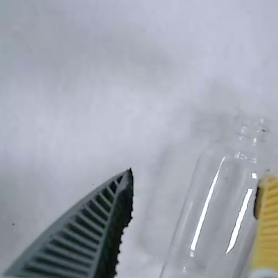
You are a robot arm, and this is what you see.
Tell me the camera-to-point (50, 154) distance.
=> Maybe 7 inches.
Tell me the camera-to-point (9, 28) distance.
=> It's 6 inches away.
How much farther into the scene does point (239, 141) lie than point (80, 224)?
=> That's about 3 inches.
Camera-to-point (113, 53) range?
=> 7 inches, roughly.
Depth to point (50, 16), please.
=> Roughly 6 inches.
